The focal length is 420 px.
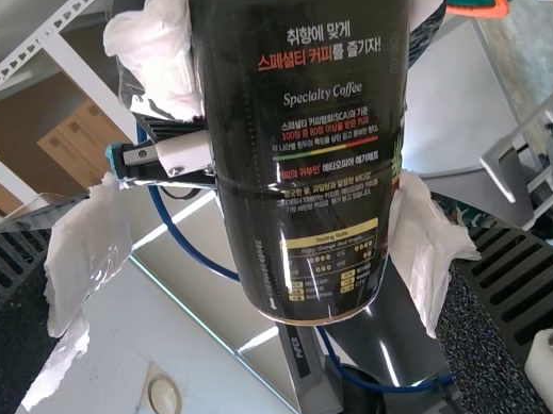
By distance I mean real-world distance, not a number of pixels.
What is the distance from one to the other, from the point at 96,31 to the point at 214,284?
6.734ft

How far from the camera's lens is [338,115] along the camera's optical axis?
8.6 cm

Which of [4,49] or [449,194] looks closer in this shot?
[4,49]

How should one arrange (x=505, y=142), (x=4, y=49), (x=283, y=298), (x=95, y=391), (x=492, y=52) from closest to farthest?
(x=283, y=298), (x=4, y=49), (x=505, y=142), (x=95, y=391), (x=492, y=52)

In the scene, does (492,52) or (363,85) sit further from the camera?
(492,52)

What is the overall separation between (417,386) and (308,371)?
11.5 centimetres

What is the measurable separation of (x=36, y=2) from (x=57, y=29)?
26.3 cm

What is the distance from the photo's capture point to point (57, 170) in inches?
45.44

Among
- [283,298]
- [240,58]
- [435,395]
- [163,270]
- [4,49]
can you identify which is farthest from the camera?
[163,270]

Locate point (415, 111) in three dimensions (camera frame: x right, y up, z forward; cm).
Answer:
(86.7, 60.1, 260.2)

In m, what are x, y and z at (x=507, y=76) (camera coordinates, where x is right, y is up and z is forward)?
(1.388, 0.787, 2.473)

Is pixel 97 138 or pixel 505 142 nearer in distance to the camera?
pixel 97 138

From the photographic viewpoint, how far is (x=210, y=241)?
8.903 ft

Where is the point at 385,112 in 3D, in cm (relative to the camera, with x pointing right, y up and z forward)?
(2.5, 2.2, 9.4)

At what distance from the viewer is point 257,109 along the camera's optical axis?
3.34 inches

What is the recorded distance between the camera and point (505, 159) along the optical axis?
1.46m

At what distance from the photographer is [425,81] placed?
8.241 ft

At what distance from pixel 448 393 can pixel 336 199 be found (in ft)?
1.26

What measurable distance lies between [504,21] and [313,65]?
252.2cm

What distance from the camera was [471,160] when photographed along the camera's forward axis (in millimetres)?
2782

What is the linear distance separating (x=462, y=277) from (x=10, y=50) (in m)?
1.53

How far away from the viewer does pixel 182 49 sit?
0.09m

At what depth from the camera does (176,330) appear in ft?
8.95
